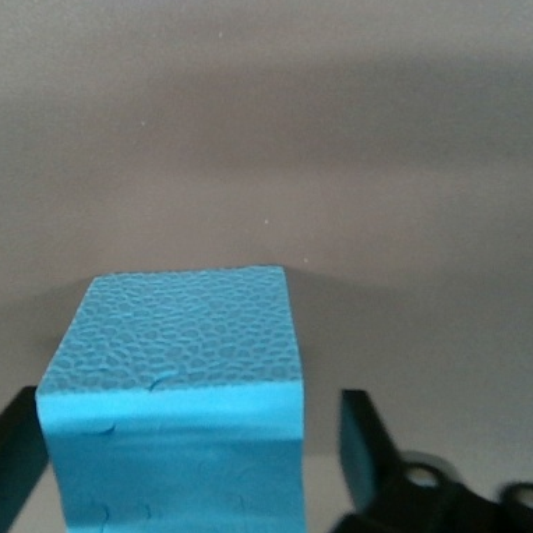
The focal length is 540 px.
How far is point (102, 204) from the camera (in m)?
0.161
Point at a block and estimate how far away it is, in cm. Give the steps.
Position in the image: (170, 388)
Edges: (38, 408), (301, 403)
Size in pixels = √((301 − 38)² + (408 − 403)²) = 263 px
Physical size ≈ 5.7 cm
Depth = focal length × physical size ÷ size in pixels = 540 × 5.7 ÷ 263 = 11.7 cm
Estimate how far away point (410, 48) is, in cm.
14.8
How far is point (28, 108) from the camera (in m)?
0.152
